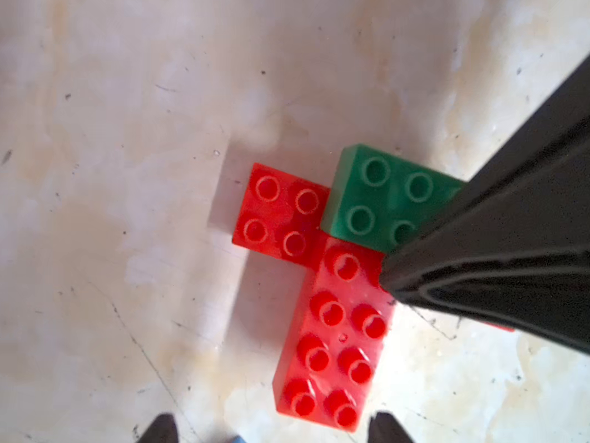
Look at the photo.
Using pixel coordinates with the origin at the top-left corner, does the red lego brick seen at x=283, y=206 have a larger x value than the green brick seen at x=386, y=192?
No.
Which side of the gripper, from the camera's view, would a correct description put the green brick seen at x=386, y=192 on, left or right?
Right.
